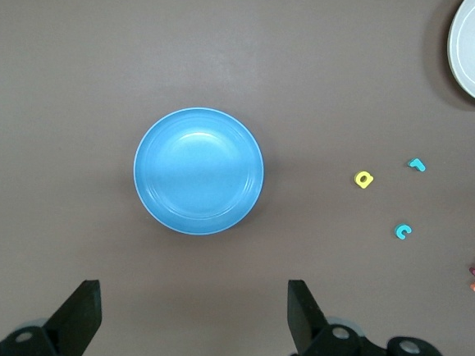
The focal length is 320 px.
### How far forward of the tool tip is the blue plate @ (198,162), along the tool axis?
[a] 120.1 cm
[b] 34.0 cm
[c] 63.9 cm
[b] 34.0 cm

### How much up or down, in gripper terms, separates the jaws' aim from the blue plate?
[a] 3.9 cm down
[b] 3.9 cm up
[b] 3.9 cm up

